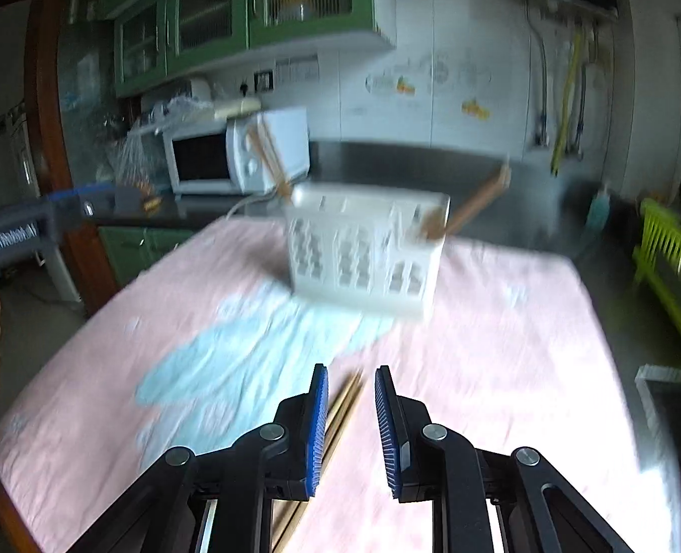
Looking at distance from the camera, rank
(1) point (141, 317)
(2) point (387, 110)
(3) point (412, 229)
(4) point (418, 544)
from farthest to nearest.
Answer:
(2) point (387, 110) → (1) point (141, 317) → (3) point (412, 229) → (4) point (418, 544)

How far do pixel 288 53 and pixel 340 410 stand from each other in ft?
3.64

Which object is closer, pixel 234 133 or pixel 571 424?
pixel 571 424

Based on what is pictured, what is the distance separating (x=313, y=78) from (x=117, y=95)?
0.86m

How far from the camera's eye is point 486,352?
33.0 centimetres

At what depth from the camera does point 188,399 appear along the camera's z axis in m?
0.29

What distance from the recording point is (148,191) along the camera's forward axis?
1049 mm

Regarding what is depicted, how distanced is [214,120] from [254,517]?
1.01 m

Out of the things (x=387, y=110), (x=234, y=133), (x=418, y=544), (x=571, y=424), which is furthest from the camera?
(x=387, y=110)

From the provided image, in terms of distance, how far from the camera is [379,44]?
2.558ft

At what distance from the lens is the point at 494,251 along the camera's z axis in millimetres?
536

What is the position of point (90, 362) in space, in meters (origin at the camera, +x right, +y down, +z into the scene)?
(-0.359, 0.114, 0.323)

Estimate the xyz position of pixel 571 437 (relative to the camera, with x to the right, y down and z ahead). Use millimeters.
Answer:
(234, 158, 215)

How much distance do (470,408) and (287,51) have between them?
3.667 feet

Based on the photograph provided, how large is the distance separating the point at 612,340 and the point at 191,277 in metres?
0.71

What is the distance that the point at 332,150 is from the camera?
110.4 centimetres

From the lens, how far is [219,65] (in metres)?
0.87

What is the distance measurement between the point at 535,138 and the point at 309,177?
82.4 cm

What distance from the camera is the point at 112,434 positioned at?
0.778ft

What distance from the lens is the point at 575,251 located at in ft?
1.93

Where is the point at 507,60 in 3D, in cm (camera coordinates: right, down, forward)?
(53.8, -72.6, 72.3)

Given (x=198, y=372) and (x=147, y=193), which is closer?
(x=198, y=372)

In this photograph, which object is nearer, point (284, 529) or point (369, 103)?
point (284, 529)
